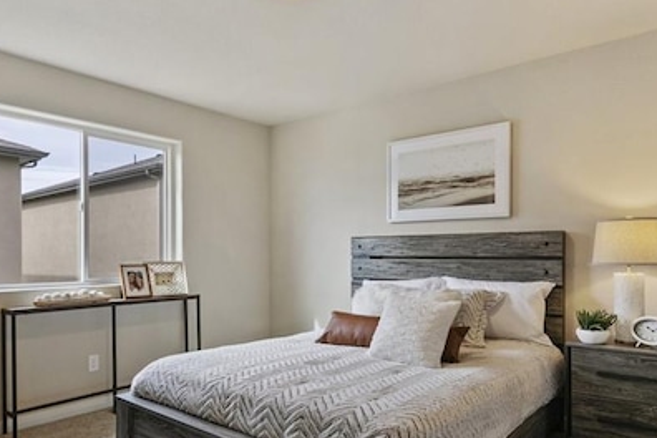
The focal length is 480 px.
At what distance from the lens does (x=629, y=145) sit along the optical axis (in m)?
3.10

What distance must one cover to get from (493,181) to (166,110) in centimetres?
268

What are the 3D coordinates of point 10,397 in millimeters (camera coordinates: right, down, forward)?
(-2077, 1164, 2875)

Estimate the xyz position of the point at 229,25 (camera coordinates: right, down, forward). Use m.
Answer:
(-0.57, -1.09, 2.79)

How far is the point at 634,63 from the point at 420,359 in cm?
224

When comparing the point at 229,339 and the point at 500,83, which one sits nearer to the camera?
the point at 500,83

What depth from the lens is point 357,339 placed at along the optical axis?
2.86 metres

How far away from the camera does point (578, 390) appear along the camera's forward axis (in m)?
2.70

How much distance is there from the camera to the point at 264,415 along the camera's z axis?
1821 millimetres

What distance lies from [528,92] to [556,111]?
9.5 inches

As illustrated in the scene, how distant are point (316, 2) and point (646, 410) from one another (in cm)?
271

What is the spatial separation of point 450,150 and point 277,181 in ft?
5.98

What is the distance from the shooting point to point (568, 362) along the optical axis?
275cm

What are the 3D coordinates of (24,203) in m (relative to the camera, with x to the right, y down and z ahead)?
(-2.14, -0.11, 3.22)

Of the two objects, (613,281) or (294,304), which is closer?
(613,281)

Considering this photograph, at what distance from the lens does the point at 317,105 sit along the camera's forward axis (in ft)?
14.1

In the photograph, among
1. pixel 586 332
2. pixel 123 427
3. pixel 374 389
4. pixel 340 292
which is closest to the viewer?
pixel 374 389

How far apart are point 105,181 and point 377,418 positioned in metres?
3.06

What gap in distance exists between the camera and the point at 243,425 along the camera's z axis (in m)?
1.87

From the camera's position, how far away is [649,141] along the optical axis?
9.96ft

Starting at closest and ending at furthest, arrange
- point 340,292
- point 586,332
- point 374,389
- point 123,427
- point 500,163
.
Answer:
point 374,389 → point 123,427 → point 586,332 → point 500,163 → point 340,292

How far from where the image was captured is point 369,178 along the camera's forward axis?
4.21m

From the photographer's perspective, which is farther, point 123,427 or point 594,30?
point 594,30
